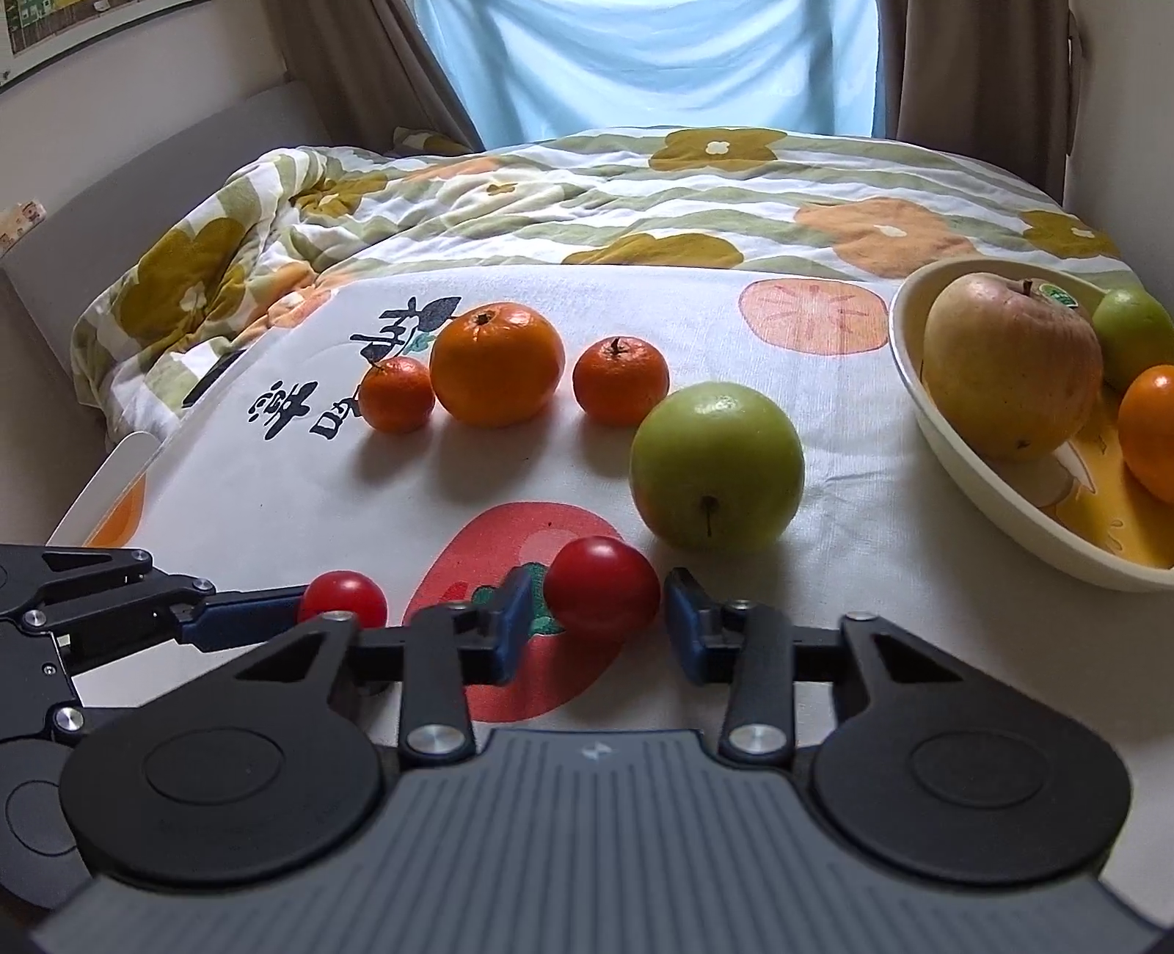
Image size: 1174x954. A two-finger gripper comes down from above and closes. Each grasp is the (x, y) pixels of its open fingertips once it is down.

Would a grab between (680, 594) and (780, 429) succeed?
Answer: Yes

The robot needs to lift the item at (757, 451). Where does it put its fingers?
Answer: [[602, 495], [832, 498]]

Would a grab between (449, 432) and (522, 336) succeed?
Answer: Yes

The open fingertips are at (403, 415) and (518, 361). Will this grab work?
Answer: No

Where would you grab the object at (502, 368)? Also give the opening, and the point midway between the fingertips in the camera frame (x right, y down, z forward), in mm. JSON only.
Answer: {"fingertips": [[412, 410], [589, 346]], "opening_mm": 85, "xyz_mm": [-41, -33, 239]}

